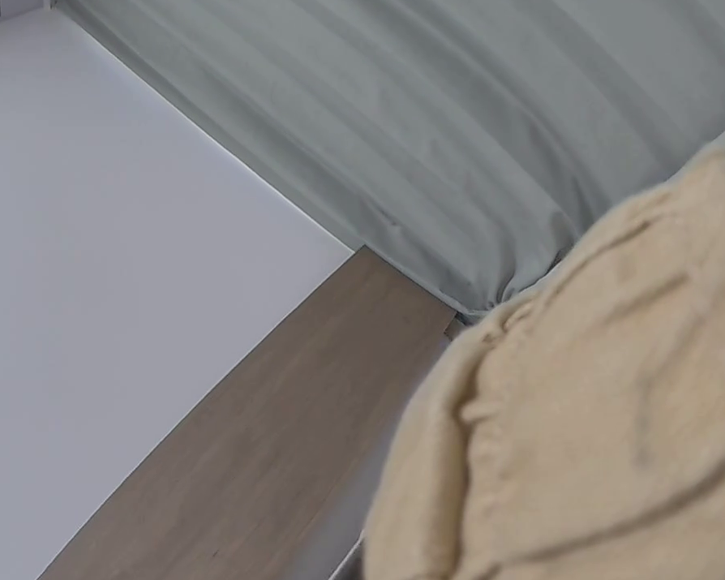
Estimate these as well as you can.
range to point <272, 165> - 1.41m
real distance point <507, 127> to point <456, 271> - 0.49m
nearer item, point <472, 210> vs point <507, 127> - point <507, 127>
